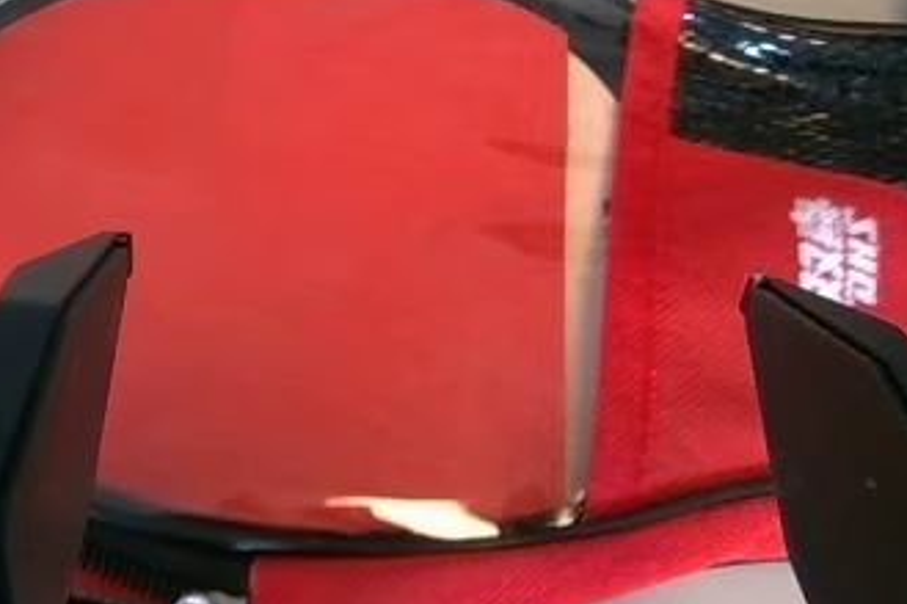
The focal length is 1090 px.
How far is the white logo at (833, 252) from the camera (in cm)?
20.4
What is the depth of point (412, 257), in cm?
20.7
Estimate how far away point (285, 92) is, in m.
0.22
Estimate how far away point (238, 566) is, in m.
0.17
